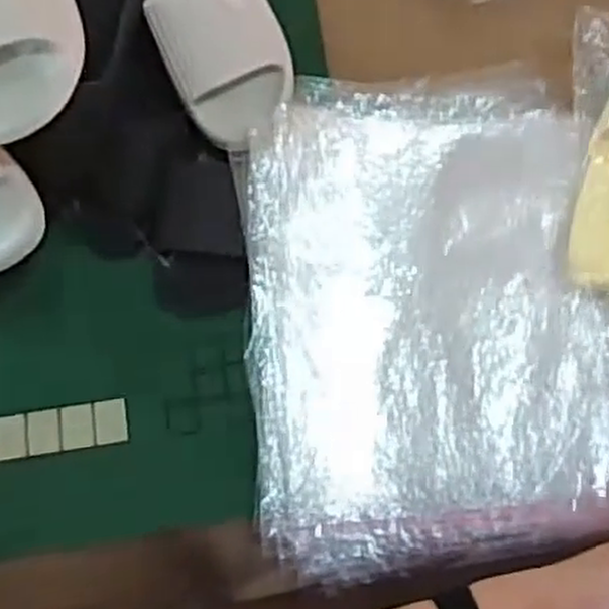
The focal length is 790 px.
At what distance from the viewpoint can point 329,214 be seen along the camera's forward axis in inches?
28.52

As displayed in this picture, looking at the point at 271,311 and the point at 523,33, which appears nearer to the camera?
the point at 271,311

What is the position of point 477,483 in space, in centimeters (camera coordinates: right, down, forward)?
(15.2, 15.8, 67.9)

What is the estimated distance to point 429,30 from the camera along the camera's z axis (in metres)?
0.799

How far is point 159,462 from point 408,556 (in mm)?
239

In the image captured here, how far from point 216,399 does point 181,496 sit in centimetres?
9.1

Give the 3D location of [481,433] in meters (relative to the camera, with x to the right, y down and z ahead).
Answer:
(0.157, 0.115, 0.687)

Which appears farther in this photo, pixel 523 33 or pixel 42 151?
pixel 523 33

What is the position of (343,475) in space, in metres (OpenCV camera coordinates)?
(0.035, 0.149, 0.688)

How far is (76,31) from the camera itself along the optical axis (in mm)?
643

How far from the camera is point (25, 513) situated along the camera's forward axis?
0.743 meters

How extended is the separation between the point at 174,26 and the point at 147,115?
7.8cm

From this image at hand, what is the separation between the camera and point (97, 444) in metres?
0.749

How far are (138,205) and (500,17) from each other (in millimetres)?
401

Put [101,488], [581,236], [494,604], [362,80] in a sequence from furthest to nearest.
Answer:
[362,80]
[101,488]
[581,236]
[494,604]

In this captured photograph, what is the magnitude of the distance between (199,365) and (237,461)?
94 millimetres

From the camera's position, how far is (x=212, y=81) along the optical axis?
2.362ft

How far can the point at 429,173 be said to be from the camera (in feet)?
2.427

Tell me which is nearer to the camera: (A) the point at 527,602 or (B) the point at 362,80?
(A) the point at 527,602

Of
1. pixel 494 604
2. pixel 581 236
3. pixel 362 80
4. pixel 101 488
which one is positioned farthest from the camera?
pixel 362 80

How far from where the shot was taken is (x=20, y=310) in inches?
30.29

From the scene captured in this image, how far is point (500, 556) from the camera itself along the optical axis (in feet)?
2.178

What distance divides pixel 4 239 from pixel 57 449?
0.198m
